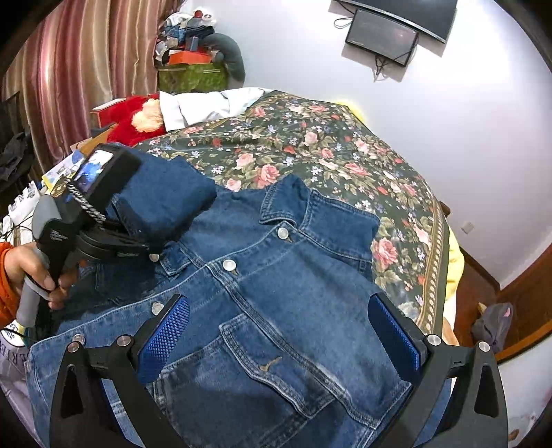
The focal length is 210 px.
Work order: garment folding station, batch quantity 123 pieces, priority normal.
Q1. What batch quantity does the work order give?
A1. 123 pieces.

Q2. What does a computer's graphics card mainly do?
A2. It processes and produces the images shown on a display.

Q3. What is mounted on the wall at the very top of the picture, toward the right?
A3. It is a dark flat screen or panel, with another one hanging just beside it.

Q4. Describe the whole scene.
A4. An item of clothing is spread out over a flower-patterned cloth in a cluttered room with pale walls and striped curtains. Two black gripper jaws reach in from the bottom, and a hand on the left holds another black handheld device. Boxes, fabric and other belongings are piled up in the background.

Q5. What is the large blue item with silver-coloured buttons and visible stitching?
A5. It is a blue denim jacket.

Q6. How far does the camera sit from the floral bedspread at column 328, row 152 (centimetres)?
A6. About 58.1cm.

